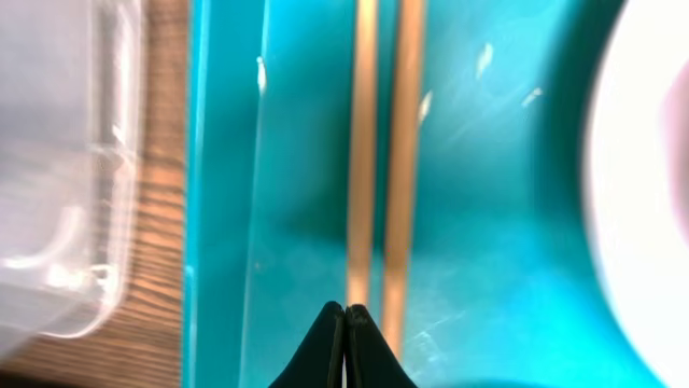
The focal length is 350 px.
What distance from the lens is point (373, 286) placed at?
0.118 metres

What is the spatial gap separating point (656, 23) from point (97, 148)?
167 millimetres

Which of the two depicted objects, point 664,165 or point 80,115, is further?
point 80,115

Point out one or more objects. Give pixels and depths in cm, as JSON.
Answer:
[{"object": "chopsticks", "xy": [362, 162], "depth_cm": 10.9}]

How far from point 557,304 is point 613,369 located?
0.029 meters

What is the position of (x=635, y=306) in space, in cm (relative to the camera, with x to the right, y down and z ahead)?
(8.6, 3.3, 10.2)

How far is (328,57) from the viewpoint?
0.105 m

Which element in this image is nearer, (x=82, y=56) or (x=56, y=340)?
(x=82, y=56)

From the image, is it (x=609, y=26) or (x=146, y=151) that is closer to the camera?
(x=609, y=26)

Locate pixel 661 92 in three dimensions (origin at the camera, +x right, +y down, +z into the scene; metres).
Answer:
(0.080, -0.026, 0.088)

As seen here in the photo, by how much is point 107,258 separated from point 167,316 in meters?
0.032

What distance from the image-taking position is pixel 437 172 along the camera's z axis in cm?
10.8

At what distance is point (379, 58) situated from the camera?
0.103 m

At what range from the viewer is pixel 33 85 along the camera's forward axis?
0.392 feet

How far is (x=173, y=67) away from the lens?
11.5 centimetres

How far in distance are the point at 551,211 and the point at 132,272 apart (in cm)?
15.0

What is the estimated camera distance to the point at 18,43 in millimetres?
117

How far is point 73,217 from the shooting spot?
12.7cm
